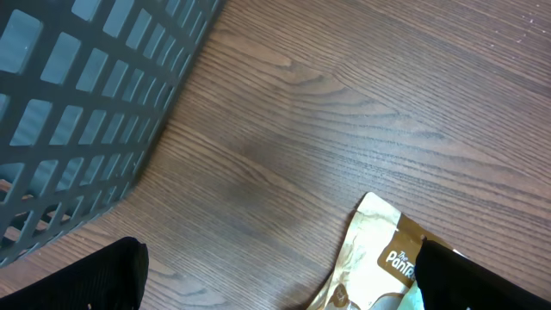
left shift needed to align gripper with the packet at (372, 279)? nope
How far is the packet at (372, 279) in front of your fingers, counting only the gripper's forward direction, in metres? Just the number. 0.138
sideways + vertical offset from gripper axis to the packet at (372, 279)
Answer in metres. right: 0.102 / down: 0.176
